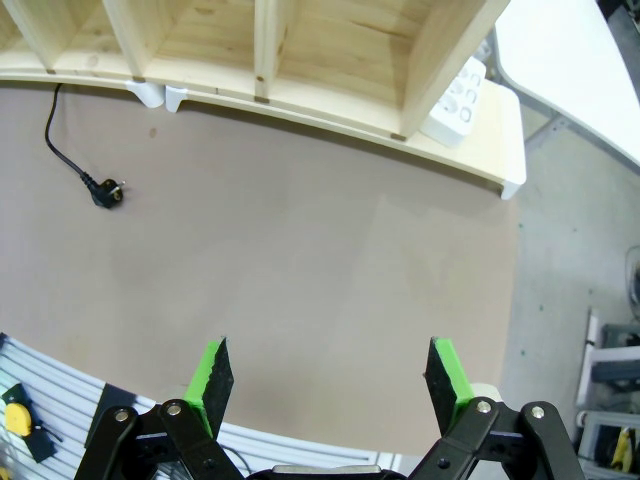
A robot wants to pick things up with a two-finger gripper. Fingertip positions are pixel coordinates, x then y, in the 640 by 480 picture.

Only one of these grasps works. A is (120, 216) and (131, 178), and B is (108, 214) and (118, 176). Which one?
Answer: B

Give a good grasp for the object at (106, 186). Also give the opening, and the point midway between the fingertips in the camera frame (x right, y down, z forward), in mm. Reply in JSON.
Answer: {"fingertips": [[79, 185], [127, 194]], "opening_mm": 87, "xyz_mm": [-307, -83, 445]}

